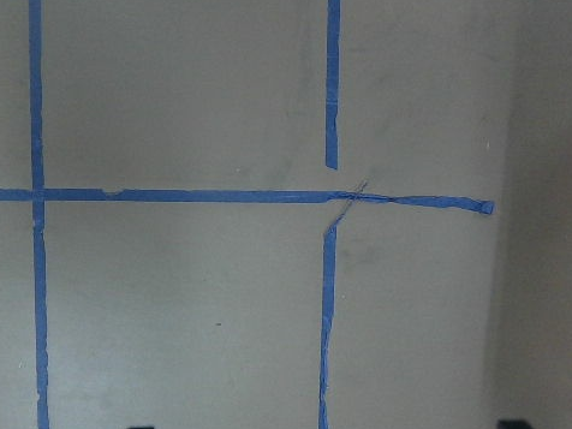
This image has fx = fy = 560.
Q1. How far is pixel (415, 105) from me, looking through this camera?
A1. That's 45.4 cm.

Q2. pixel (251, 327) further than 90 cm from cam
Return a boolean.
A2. false

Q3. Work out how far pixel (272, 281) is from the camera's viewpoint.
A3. I'd estimate 46.2 cm.

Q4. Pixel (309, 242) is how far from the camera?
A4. I'd estimate 46.0 cm.

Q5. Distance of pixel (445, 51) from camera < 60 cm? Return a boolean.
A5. true

